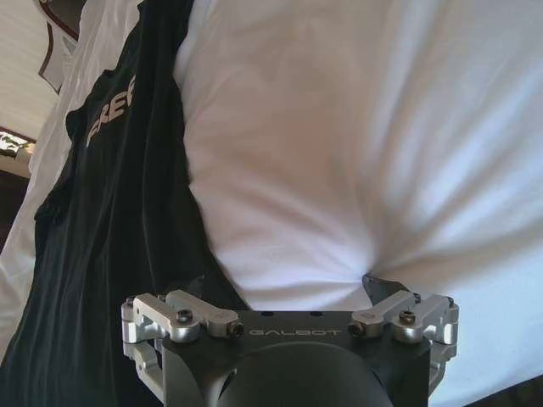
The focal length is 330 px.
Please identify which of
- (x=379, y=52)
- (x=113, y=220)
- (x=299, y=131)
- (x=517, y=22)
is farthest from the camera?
(x=113, y=220)

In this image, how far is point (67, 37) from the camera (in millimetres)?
2629

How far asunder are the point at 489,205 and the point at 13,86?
14.994 ft

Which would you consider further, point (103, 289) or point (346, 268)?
point (103, 289)

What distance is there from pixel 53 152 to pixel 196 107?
63.1 cm

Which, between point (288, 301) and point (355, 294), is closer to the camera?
point (355, 294)

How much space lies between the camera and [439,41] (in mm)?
161

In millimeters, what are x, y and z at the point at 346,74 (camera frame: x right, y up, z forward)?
(47, 79, 197)

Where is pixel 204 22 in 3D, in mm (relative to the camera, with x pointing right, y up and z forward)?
(-73, 217, 386)

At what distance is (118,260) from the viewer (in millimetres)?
301

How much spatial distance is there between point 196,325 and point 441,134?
13.9 centimetres

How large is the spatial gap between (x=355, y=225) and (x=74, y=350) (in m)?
0.33

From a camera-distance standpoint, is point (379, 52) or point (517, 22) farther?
point (379, 52)

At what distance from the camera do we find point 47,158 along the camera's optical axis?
0.77 meters

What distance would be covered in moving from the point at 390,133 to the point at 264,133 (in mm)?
91

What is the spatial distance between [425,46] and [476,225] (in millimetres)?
93

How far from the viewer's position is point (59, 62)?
10.752 ft

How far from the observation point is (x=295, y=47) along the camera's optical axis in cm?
23.8

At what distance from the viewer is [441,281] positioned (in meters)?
0.16

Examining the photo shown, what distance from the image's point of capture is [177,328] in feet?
0.38

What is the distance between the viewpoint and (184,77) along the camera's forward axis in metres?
0.38

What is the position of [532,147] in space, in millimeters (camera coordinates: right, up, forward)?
(109, 25, 135)

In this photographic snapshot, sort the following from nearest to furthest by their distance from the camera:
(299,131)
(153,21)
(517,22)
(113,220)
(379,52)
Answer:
1. (517,22)
2. (379,52)
3. (299,131)
4. (113,220)
5. (153,21)
